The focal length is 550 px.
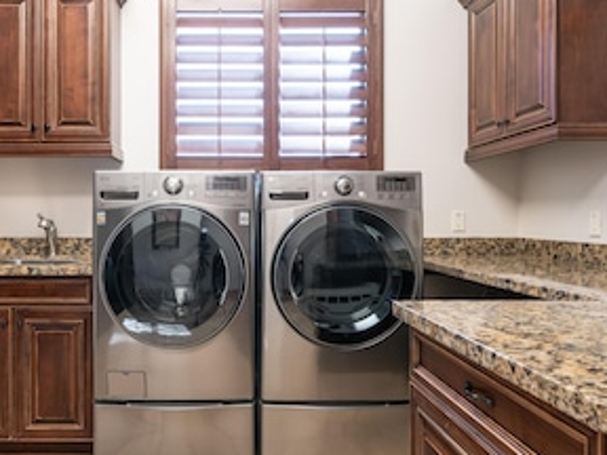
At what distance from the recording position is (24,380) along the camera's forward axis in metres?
2.35

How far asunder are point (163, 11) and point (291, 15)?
70cm

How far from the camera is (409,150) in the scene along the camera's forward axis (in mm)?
3137

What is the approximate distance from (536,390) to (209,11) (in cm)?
269

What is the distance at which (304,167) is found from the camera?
3.00 m

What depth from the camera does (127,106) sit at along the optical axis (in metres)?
2.91

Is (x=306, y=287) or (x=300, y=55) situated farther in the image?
(x=300, y=55)

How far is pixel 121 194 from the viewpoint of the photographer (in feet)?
7.39

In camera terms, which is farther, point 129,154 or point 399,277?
point 129,154

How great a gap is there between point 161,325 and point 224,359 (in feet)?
1.00

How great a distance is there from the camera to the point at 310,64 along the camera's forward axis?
3.03m

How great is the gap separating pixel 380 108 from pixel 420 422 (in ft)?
6.93

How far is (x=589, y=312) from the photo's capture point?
4.30 feet

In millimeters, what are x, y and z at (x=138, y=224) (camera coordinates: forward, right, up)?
(2261, -710, 14)

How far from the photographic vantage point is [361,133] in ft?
10.1

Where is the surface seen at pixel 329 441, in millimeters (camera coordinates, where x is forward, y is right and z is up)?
(2394, 93, -902)

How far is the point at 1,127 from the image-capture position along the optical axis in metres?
2.53

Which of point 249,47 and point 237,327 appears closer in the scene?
point 237,327

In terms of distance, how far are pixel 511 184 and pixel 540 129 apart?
34.2 inches

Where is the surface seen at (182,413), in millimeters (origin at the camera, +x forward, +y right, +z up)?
(2309, -525, -788)

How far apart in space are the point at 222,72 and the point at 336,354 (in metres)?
1.61
